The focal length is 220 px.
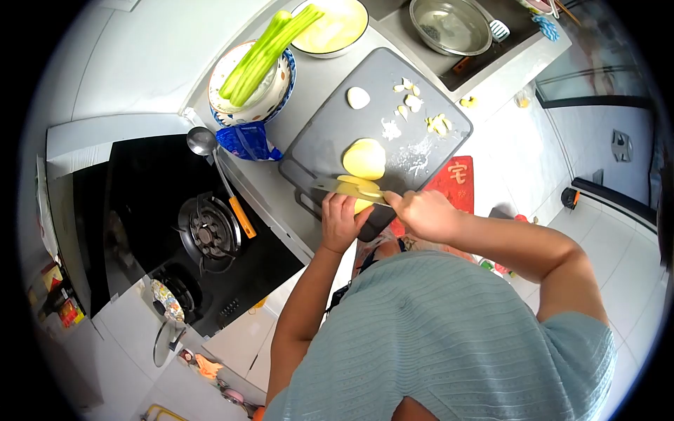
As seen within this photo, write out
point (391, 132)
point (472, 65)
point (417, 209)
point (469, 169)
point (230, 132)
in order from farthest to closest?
point (469, 169) → point (472, 65) → point (391, 132) → point (230, 132) → point (417, 209)

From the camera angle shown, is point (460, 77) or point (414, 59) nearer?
point (414, 59)

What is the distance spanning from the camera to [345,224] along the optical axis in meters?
0.40

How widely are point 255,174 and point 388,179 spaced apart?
0.33m

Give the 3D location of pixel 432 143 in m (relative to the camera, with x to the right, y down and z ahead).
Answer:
(0.187, -0.164, 0.428)

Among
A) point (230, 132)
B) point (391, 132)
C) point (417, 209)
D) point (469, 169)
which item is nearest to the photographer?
point (417, 209)

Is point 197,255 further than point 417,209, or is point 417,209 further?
point 197,255

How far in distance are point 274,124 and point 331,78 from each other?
17.3cm

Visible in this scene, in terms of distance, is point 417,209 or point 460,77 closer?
point 417,209

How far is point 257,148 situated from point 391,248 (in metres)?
0.36

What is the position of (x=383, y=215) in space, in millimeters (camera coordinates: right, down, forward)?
(84, -4, 493)

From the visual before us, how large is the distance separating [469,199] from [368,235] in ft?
3.46

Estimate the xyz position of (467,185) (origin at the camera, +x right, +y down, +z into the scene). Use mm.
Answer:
(769, -208, 1212)

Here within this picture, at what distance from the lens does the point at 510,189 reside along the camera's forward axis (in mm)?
1161

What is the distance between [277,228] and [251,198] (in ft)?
0.36

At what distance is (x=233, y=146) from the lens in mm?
405

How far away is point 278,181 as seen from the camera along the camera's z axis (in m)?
0.51

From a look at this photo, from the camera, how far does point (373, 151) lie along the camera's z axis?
42.6cm

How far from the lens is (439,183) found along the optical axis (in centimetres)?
125.0

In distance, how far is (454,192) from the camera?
1249 mm

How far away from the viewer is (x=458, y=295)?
21.0 centimetres

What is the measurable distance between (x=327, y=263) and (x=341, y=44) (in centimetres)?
46.1

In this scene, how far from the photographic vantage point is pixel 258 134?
0.38 meters
